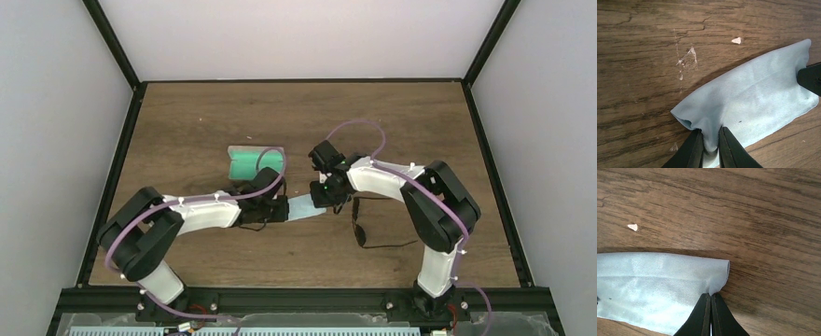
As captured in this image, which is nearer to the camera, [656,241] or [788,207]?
[788,207]

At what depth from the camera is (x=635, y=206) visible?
0.093 meters

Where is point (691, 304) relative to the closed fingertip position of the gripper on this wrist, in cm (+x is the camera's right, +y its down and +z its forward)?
(-1.4, 0.3, 0.3)

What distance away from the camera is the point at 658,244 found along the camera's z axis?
96 mm

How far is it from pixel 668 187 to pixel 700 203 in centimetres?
2.2

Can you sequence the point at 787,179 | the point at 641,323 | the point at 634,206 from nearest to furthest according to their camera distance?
1. the point at 787,179
2. the point at 634,206
3. the point at 641,323

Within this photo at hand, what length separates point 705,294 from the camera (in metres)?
0.091

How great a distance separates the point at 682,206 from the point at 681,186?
0.040 ft

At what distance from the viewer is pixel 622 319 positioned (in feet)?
0.388

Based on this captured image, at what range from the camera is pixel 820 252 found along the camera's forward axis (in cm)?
7.5

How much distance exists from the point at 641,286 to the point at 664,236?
44mm

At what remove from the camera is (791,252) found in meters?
0.079

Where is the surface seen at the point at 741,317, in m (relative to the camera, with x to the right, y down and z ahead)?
(0.023, 0.047, 0.096)

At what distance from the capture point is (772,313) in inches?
3.56

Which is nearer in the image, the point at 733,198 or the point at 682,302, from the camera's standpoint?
the point at 733,198

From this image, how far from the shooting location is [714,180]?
78mm

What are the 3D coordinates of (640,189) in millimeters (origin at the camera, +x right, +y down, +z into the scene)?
(-44, -41, 89)

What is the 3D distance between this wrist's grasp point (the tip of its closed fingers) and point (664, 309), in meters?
0.037

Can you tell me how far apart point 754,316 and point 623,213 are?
116 millimetres

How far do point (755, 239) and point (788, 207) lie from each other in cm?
2.4

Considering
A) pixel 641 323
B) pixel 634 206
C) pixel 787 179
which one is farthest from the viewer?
pixel 641 323

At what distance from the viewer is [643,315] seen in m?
0.111

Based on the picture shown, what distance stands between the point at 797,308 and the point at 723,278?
0.165 ft

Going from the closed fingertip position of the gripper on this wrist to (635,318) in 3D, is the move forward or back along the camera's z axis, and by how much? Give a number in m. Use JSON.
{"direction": "forward", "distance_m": 0.019}

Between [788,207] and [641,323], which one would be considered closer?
[788,207]

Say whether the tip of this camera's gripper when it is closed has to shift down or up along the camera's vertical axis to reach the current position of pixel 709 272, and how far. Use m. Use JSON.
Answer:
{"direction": "up", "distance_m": 0.021}

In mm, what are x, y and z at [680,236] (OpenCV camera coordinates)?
(-18, -11, 91)
